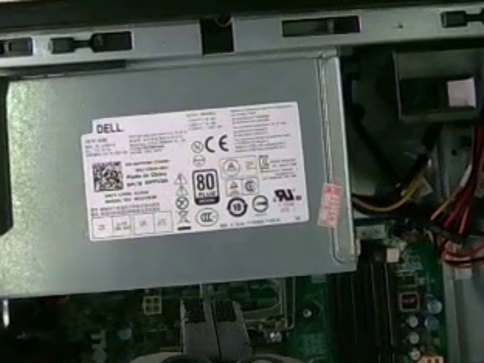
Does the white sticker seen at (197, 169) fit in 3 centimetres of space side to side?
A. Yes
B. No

B. No

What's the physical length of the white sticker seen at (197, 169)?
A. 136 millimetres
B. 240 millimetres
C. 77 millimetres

C. 77 millimetres

